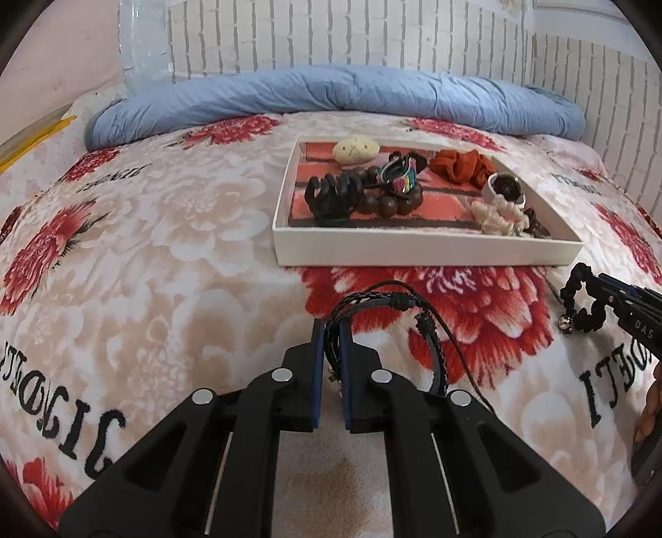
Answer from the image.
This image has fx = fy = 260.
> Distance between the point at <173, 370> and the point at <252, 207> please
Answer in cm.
17.7cm
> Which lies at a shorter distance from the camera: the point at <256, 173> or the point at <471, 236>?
the point at <471, 236>
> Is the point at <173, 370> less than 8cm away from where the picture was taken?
no
